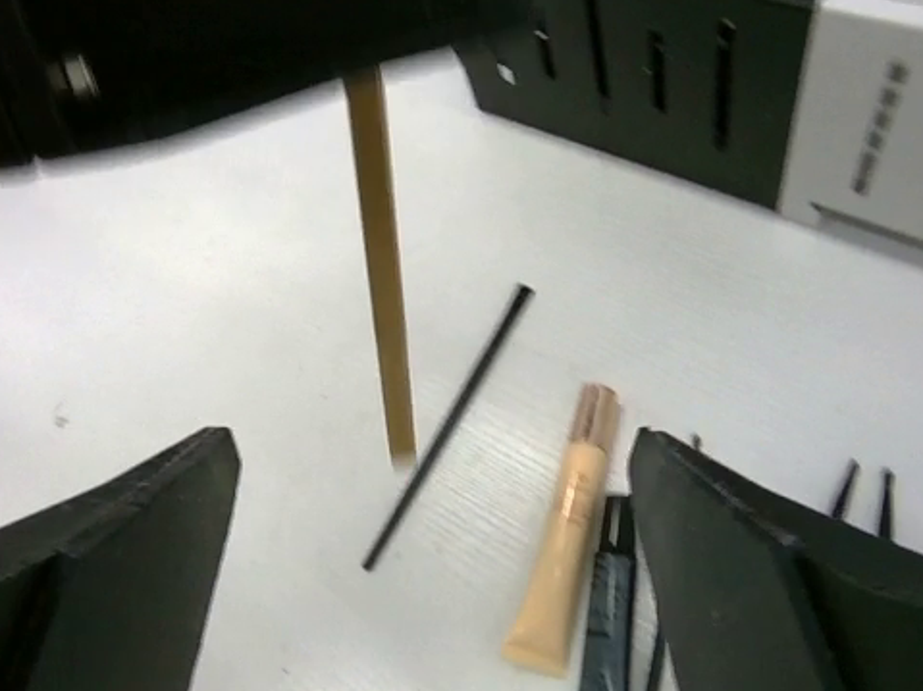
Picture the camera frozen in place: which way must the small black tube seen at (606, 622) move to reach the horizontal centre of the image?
left
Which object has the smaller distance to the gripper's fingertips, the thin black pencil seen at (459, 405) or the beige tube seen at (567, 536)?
beige tube
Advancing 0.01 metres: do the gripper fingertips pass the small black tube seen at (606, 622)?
No.
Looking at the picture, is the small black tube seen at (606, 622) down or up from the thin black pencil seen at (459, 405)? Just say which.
down
